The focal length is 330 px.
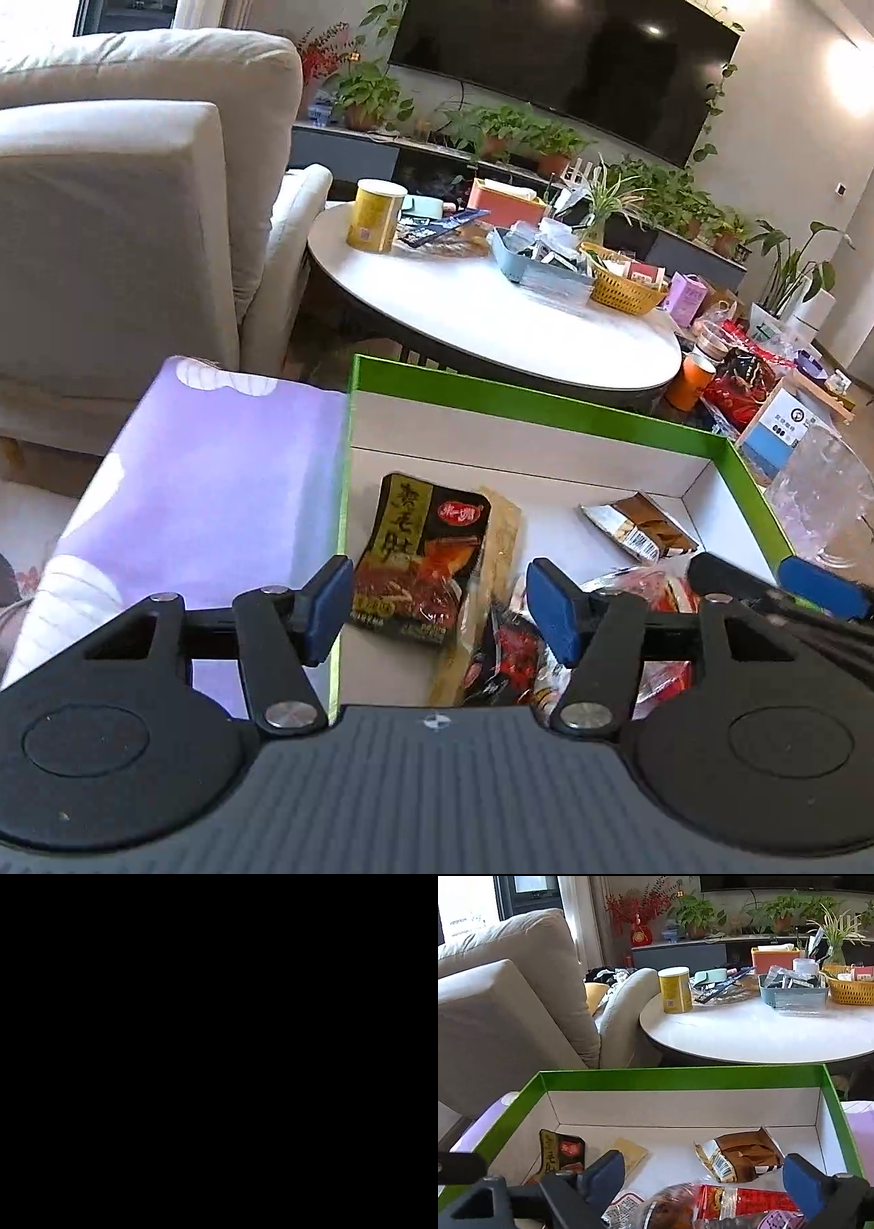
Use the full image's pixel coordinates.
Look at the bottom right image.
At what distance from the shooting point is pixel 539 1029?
56.0cm

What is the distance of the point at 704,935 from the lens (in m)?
2.19

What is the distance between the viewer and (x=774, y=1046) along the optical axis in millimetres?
642

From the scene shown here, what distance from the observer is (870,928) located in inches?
74.32

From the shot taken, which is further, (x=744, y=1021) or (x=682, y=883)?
(x=682, y=883)

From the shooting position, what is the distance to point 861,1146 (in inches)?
9.56

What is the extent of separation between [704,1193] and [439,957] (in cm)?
65.6

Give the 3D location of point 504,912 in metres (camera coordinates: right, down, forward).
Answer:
(-0.868, -0.787, 1.601)

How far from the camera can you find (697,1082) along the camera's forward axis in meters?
0.29

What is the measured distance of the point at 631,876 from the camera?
7.200 ft

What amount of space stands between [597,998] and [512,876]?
1.19m

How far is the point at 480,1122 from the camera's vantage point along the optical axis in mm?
386

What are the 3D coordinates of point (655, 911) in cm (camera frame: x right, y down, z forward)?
(-2.8, -100.5, 220.6)

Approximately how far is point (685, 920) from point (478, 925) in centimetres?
133.1

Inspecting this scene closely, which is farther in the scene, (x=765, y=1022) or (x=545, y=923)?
(x=765, y=1022)

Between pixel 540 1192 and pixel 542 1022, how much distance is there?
52.0 cm

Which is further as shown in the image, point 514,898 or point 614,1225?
point 514,898
